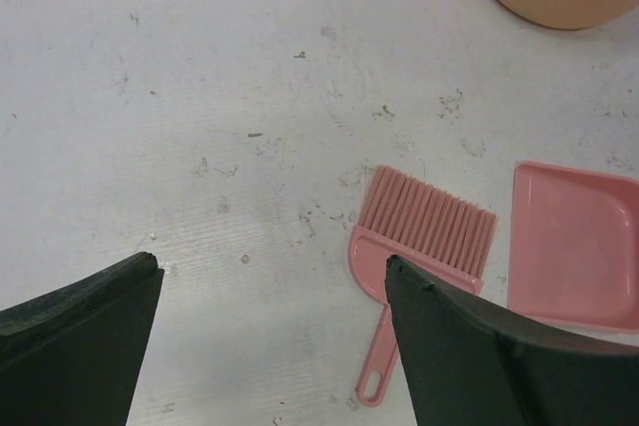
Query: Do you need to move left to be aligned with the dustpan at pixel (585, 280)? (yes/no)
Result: No
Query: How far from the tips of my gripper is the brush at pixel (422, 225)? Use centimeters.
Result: Approximately 22.9 cm.
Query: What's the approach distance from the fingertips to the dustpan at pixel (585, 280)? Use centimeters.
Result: Approx. 9.9 cm.
